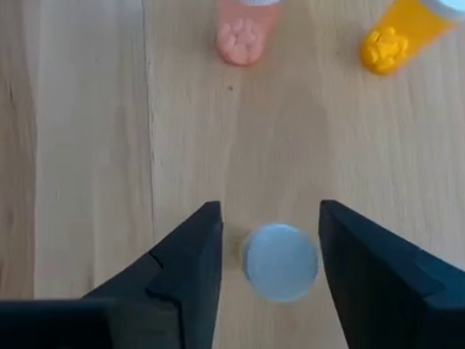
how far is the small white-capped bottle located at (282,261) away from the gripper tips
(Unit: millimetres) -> Around 13 mm.
